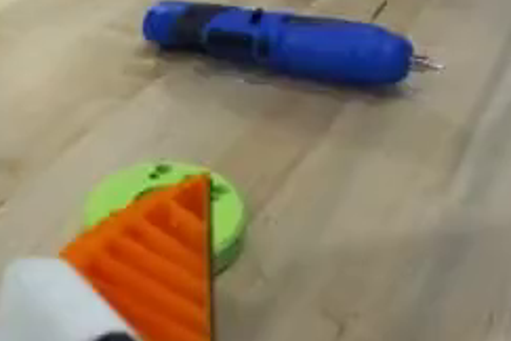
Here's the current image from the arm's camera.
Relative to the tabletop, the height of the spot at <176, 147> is 0 mm.
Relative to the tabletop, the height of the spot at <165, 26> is 26 mm.
